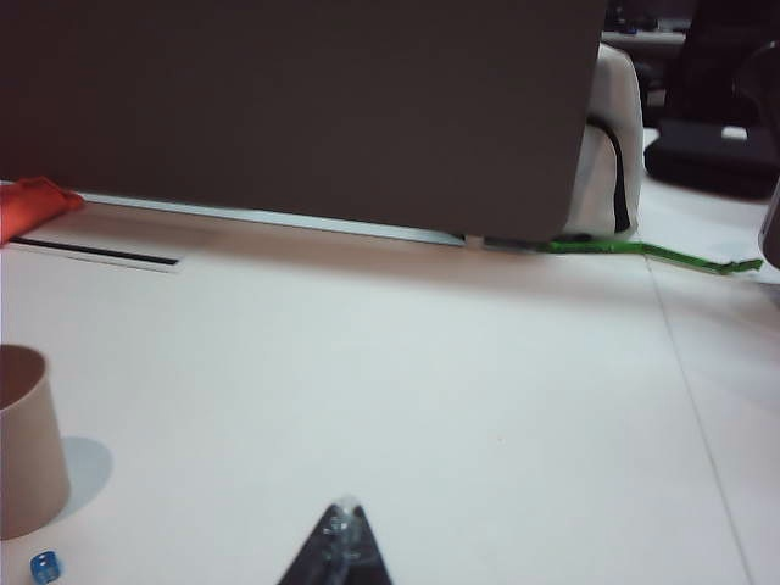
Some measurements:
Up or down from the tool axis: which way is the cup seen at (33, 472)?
down

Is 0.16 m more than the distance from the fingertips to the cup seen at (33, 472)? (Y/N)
N

